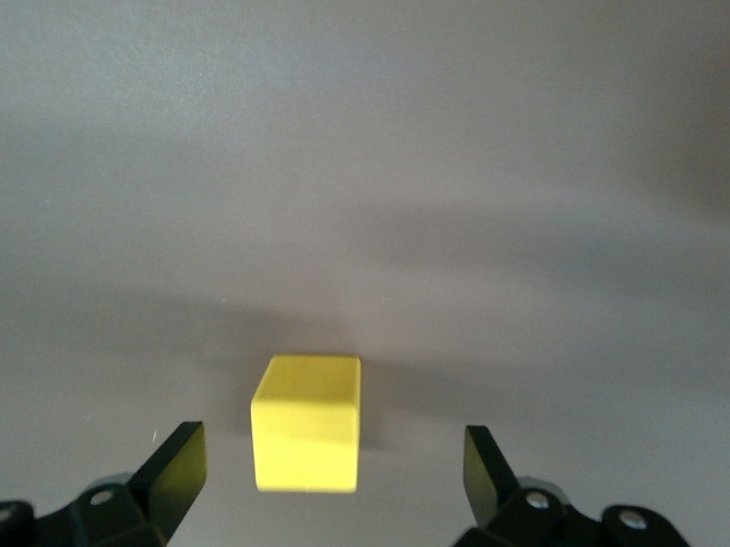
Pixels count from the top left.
Distance from the claw tips to the block is estimated at 4.5cm.
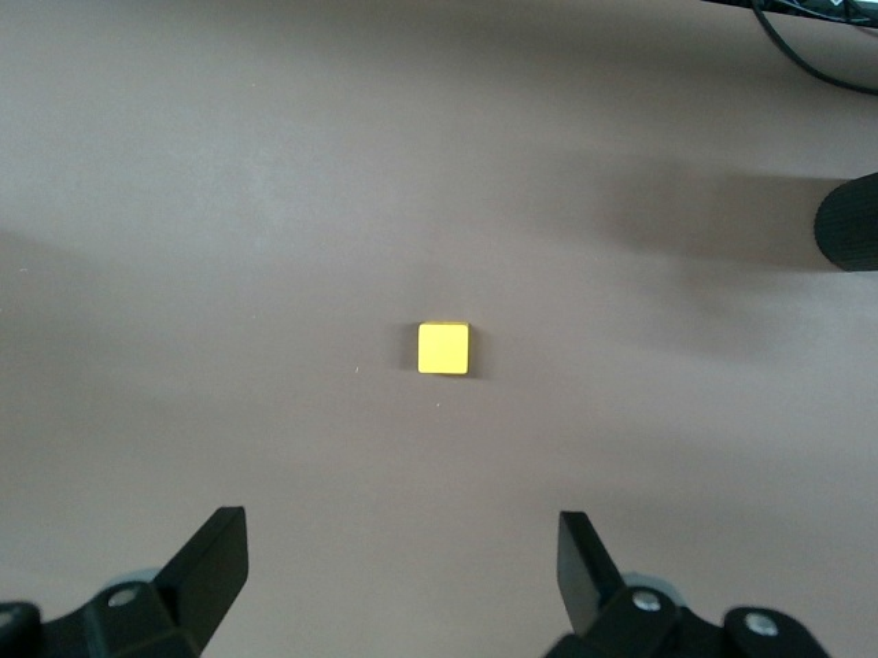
Distance from the claw tips to the block is estimated at 37.2cm.
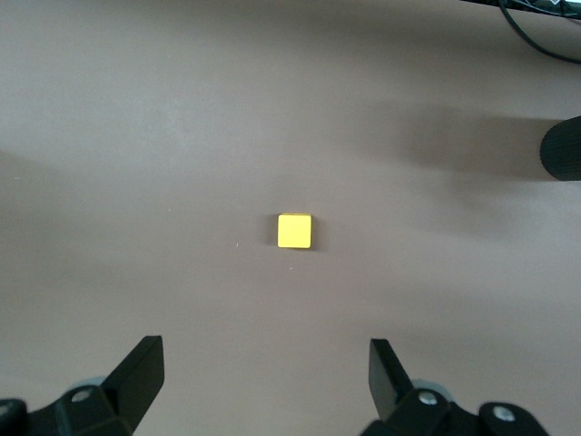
Distance from the claw tips to the block is estimated at 37.2cm.
